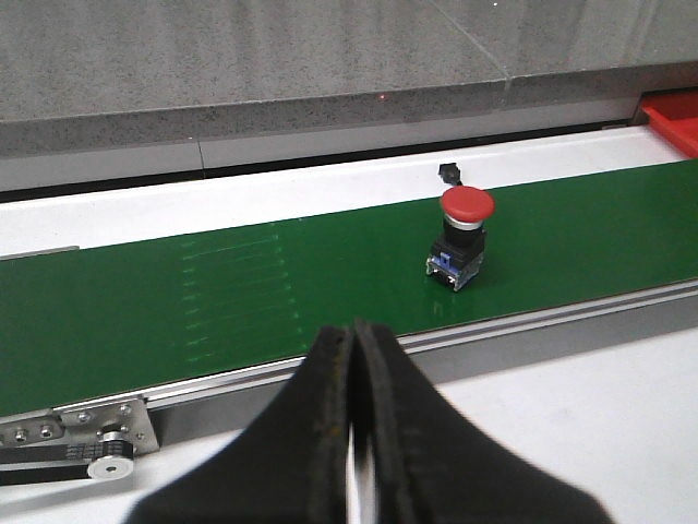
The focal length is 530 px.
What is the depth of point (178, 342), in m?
0.376
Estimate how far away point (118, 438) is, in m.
0.351
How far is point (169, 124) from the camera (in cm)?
57.9
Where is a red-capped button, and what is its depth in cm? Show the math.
Position in the image: (464, 202)
Edge pixels: (441, 204), (494, 204)
Size in the image = 494 - 441 = 53 px
True size ≈ 3.7 cm
Distance = focal length * true size / size in the image = 530 * 3.7 / 53 = 37.0 cm
